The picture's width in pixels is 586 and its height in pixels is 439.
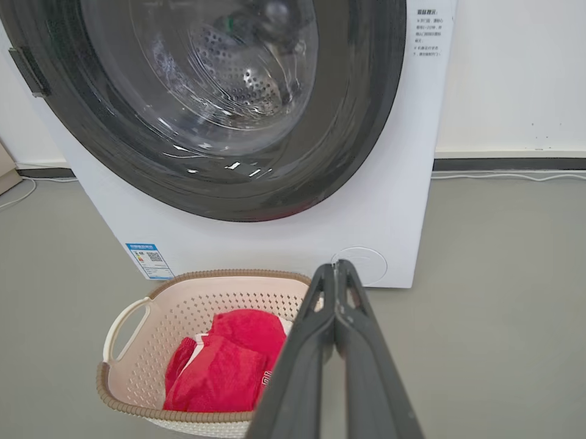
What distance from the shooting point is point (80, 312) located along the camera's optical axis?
2.108ft

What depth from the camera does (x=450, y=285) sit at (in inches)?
21.68

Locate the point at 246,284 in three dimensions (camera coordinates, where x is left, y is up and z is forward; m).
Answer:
(0.077, -0.111, 0.522)

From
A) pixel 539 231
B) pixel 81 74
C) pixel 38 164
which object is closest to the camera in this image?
pixel 81 74

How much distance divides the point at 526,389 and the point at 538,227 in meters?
0.39

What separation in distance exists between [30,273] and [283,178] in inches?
28.12

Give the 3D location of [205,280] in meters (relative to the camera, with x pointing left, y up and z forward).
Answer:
(0.149, -0.105, 0.536)

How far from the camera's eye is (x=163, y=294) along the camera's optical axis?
0.54 m

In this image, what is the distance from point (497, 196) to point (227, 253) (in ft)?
2.23

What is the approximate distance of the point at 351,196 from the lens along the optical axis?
46.2cm

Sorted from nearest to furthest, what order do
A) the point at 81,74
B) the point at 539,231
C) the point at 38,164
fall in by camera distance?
the point at 81,74
the point at 539,231
the point at 38,164

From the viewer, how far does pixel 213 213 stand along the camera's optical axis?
1.622 feet

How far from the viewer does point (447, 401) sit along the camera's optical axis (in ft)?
1.35

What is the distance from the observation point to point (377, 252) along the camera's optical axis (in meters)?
0.53

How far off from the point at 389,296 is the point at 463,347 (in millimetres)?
150

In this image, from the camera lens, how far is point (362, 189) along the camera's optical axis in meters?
0.45

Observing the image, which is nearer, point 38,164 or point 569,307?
point 569,307

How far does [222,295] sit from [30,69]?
1.358 feet

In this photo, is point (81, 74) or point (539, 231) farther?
point (539, 231)

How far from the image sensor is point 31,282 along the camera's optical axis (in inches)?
28.86

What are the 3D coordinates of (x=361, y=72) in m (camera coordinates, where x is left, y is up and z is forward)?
(-0.074, 0.161, 0.320)

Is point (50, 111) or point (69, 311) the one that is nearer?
point (50, 111)

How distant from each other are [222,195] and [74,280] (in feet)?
1.60
